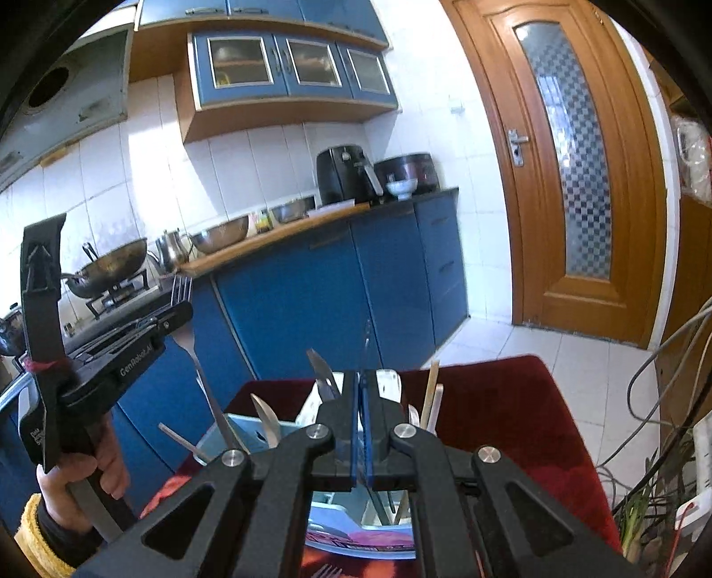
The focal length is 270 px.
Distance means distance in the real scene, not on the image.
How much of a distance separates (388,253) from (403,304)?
0.229 meters

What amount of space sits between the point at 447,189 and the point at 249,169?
938 millimetres

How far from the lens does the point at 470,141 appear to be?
3.595ft

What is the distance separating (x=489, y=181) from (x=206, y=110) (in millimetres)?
1264

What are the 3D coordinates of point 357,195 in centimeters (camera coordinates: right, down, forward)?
(0.1, -48.1, 109.2)

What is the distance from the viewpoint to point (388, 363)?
1.101 m

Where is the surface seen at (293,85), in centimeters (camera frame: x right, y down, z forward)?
(-25.7, -89.8, 80.7)

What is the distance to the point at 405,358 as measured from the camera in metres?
1.181

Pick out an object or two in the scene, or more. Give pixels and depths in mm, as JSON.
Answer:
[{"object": "red cloth", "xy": [498, 400], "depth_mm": 321}]

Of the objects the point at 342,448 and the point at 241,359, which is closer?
the point at 342,448

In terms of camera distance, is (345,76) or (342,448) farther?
(345,76)

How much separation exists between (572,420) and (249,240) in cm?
82.6

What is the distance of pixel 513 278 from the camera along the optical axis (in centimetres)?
126.8

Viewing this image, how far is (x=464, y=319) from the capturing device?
1560 mm

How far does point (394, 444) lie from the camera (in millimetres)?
76

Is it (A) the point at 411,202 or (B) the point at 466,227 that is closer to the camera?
(A) the point at 411,202

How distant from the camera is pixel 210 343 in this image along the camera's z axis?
609 millimetres

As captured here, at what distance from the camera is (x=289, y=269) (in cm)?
73.9
